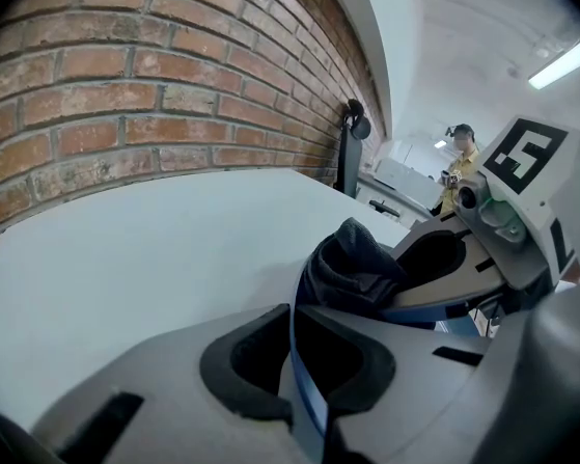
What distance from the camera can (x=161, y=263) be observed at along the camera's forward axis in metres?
0.131

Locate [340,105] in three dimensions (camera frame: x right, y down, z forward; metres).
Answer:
(0.258, -0.643, 0.646)

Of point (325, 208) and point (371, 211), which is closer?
point (325, 208)

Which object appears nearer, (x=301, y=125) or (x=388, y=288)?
(x=388, y=288)

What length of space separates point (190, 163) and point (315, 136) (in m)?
0.552

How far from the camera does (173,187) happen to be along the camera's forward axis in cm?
24.9

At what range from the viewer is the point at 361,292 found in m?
0.111

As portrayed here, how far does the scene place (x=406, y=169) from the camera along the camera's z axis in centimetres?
114.6

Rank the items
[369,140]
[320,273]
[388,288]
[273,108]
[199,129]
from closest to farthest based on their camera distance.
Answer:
1. [388,288]
2. [320,273]
3. [199,129]
4. [273,108]
5. [369,140]

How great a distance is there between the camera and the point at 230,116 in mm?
307

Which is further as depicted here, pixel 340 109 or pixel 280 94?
pixel 340 109

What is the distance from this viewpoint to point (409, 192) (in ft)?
3.843

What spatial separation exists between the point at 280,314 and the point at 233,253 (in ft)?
0.344

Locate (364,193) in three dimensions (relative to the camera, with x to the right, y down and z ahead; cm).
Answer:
(59.6, -30.6, 116.5)

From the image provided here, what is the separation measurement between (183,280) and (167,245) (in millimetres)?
54

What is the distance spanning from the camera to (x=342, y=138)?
0.599 m

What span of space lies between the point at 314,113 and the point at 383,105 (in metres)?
1.073

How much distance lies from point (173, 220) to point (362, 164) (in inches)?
76.05

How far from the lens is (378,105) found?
109.0 cm

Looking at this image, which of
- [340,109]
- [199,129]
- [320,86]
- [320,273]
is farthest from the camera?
[340,109]

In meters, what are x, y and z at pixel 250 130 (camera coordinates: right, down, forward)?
(-0.107, -0.275, 0.373)

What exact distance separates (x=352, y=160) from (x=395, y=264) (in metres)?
0.796

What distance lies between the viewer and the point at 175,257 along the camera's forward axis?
142 millimetres
